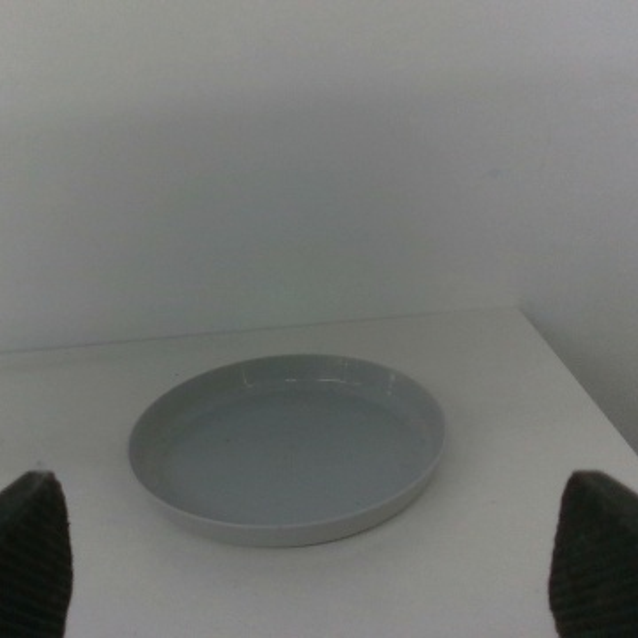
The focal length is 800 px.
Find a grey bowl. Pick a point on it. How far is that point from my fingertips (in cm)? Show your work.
Where the fingertips would meet: at (314, 530), depth ≈ 11.9 cm
Grey bowl: at (287, 449), depth ≈ 48.4 cm
Ahead = object depth - fingertip depth = 48.4 - 11.9 = 36.5 cm
Right of the fingertips ≈ 0.4 cm
Down from the fingertips ≈ 4.8 cm
Distance = √(ahead² + right² + down²) = √(36.5² + 0.4² + 4.8²) = 36.8 cm
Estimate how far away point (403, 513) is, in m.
0.431
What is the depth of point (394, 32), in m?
0.574
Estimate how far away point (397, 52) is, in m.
0.580
